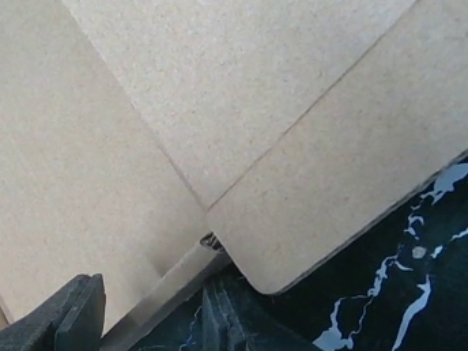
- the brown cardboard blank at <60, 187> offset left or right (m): left 0.034
